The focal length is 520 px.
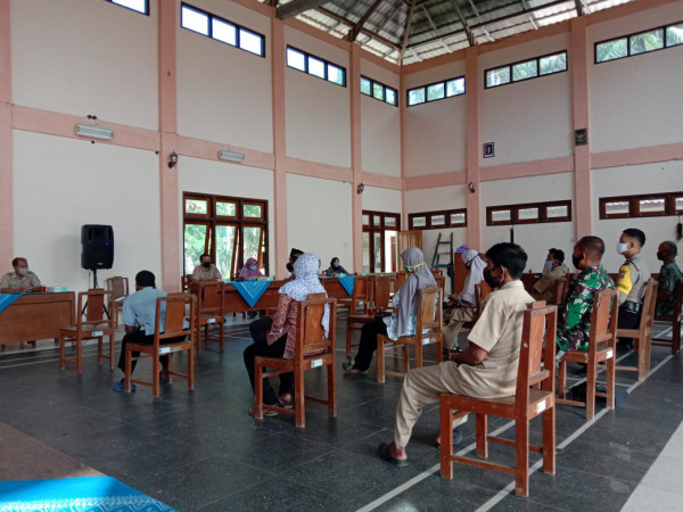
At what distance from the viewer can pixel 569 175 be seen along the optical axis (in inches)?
454

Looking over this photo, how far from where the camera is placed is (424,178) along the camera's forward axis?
544 inches

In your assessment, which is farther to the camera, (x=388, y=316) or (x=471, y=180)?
(x=471, y=180)

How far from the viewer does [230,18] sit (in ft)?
32.9

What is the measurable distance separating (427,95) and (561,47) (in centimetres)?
343

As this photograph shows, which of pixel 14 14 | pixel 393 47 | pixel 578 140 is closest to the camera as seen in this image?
pixel 14 14

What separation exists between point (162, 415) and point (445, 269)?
10.4 metres

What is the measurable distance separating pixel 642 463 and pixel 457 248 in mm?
10232

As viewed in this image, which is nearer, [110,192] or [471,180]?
[110,192]

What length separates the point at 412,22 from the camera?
13.4m

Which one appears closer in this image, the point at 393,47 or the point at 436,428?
the point at 436,428

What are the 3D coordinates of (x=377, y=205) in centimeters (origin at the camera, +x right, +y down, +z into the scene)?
(92, -131, 1349)

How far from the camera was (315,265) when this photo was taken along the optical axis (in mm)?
3676

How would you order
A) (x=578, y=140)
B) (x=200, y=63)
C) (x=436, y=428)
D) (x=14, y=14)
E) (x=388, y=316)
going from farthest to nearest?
1. (x=578, y=140)
2. (x=200, y=63)
3. (x=14, y=14)
4. (x=388, y=316)
5. (x=436, y=428)

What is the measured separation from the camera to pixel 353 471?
8.55 feet

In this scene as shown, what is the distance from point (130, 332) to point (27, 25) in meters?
5.65

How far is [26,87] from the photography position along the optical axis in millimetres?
7441

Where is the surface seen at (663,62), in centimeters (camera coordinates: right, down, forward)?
(642, -388, 1045)

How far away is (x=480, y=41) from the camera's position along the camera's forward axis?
43.2 feet

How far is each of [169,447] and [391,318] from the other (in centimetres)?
216

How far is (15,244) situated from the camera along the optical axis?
287 inches

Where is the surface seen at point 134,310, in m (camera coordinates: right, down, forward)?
(-1.74, 0.46, 4.40)

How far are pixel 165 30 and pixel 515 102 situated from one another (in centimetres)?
785
